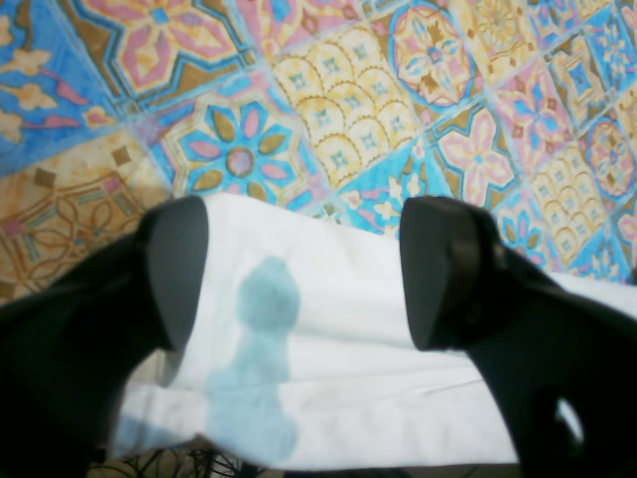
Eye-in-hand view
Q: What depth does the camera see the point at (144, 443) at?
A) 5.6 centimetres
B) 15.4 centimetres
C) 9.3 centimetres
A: B
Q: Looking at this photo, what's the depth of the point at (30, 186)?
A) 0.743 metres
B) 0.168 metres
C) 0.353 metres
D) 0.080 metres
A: B
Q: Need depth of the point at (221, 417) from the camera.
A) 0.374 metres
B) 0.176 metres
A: B
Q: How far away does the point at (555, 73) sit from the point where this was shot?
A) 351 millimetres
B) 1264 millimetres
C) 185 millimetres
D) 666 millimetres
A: A
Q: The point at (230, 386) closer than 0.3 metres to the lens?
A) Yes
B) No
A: A
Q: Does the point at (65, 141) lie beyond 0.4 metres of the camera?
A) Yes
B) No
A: B
